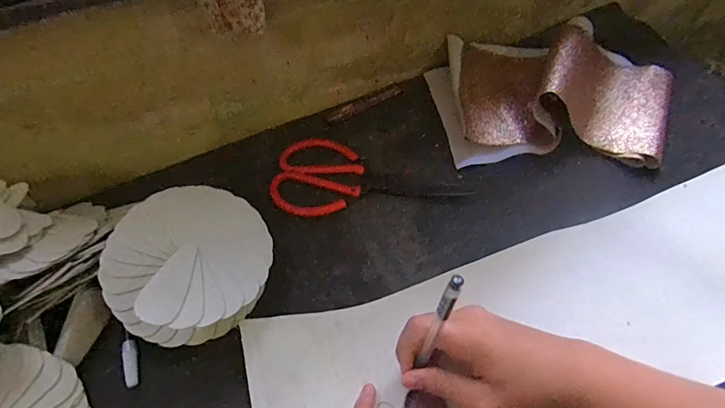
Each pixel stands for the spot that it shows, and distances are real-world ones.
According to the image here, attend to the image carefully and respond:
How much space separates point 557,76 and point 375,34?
0.202 m

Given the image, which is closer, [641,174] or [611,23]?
[641,174]

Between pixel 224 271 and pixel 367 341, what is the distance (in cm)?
13.4

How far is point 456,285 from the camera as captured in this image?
258 mm

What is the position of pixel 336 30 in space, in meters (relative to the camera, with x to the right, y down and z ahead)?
(-0.028, -0.186, 0.445)

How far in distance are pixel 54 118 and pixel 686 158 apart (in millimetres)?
833

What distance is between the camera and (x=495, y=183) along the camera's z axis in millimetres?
448

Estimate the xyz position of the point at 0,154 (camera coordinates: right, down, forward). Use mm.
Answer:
(-319, -44, 373)

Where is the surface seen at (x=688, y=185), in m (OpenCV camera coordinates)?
(0.328, -0.019, 0.427)

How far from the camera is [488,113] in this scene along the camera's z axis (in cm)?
49.0

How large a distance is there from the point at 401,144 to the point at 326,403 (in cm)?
27.2

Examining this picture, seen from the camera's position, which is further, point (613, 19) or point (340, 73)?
point (613, 19)

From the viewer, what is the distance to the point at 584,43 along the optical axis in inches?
19.57

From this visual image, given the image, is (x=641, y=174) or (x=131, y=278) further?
(x=641, y=174)

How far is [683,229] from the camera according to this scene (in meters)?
0.406

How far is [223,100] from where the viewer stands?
44.8 centimetres

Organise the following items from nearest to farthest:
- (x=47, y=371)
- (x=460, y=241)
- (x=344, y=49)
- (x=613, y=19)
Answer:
(x=47, y=371), (x=460, y=241), (x=344, y=49), (x=613, y=19)

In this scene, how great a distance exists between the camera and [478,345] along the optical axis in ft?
0.951

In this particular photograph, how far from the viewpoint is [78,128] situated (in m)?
0.395

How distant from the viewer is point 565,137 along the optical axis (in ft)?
1.500

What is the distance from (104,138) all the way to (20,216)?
10.1 cm

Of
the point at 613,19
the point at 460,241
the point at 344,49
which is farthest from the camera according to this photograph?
the point at 613,19

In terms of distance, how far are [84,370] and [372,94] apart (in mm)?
401
